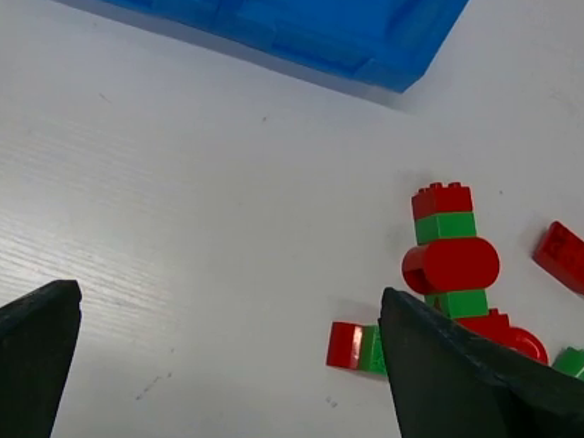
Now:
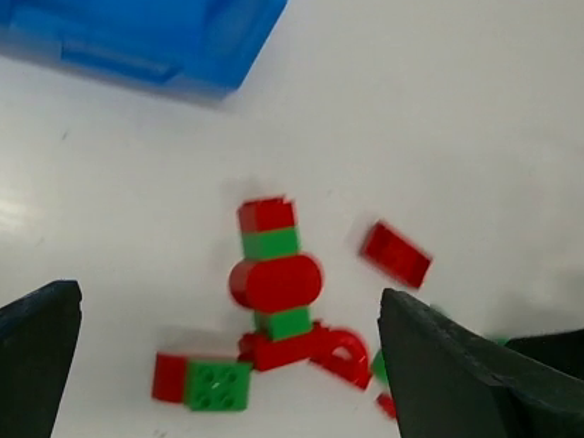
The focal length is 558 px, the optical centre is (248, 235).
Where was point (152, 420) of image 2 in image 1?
[325, 387]
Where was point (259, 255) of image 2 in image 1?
[437, 234]
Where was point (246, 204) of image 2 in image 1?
[422, 190]
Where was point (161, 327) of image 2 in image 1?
[338, 297]
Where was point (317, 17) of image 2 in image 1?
[488, 33]
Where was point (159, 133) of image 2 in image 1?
[343, 123]
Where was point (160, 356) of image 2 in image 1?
[335, 325]
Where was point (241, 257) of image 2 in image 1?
[414, 243]
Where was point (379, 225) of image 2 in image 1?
[555, 226]
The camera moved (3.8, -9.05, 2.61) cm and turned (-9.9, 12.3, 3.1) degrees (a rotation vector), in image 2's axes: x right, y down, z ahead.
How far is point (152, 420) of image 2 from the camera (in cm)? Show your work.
In image 1: (325, 387)
Lens distortion: small
With the camera's turn undone = (325, 387) rotated by (9.9, -12.3, -3.1) degrees = (209, 285)
Disparity in y = 285 − 420 = -135 px
Pixels from centre = 285 − 235 = 50 px
Depth = (focal length × move down − pixels from centre × move ahead) / disparity = (558 × (-9.05) − 50 × 2.61) / (-135) = (-5049.9 − 130.5) / (-135) = -5180.4 / (-135) = 38.4 cm
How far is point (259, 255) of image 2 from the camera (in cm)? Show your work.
In image 1: (437, 234)
Lens distortion: small
With the camera's turn undone = (437, 234) rotated by (9.9, -12.3, -3.1) degrees = (310, 132)
Disparity in y = 132 − 255 = -123 px
Pixels from centre = 132 − 235 = -103 px
Depth = (focal length × move down − pixels from centre × move ahead) / disparity = (558 × (-9.05) − (-103) × 2.61) / (-123) = (-5049.9 − (-268.83)) / (-123) = -4781.07 / (-123) = 38.9 cm
